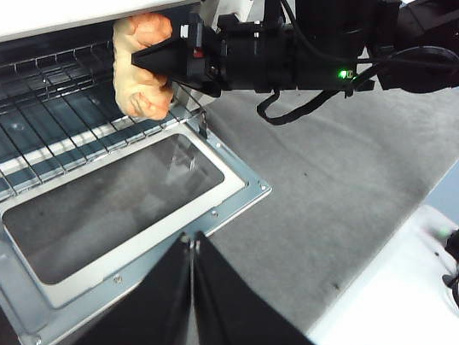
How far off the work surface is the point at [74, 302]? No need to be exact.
roughly 43 mm
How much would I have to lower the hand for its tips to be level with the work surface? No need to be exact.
roughly 262 mm
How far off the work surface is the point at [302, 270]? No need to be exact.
roughly 0 mm
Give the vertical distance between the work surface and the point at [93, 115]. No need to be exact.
roughly 61 mm
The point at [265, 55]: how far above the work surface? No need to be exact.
roughly 199 mm
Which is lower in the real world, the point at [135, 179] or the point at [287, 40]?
the point at [135, 179]
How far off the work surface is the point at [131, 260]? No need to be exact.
roughly 42 mm
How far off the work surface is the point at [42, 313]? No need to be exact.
roughly 43 mm
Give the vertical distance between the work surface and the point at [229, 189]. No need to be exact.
roughly 38 mm
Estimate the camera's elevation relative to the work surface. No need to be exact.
roughly 370 mm
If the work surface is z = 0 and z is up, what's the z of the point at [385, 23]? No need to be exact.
roughly 257 mm
